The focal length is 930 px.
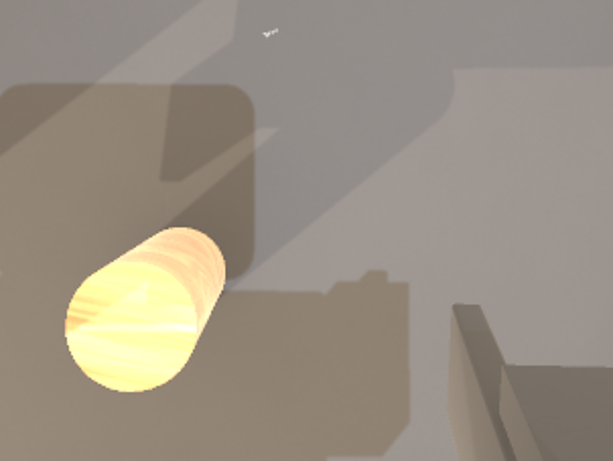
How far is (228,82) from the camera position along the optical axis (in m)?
0.191

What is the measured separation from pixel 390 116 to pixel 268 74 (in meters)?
0.027

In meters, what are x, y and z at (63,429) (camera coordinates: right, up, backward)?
(-0.050, -0.041, -0.197)

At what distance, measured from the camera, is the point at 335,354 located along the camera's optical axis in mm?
197

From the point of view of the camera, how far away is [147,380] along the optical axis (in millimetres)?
136

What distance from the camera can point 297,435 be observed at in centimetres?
19.8

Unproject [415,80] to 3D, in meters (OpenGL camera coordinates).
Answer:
(0.023, 0.031, -0.192)

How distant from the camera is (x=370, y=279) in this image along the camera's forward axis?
19.6cm

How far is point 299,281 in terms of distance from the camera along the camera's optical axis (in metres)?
0.195

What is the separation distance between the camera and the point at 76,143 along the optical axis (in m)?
0.192

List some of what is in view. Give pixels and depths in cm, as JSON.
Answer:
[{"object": "cylinder", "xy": [145, 309], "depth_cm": 13.5}]

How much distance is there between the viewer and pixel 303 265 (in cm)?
19.5
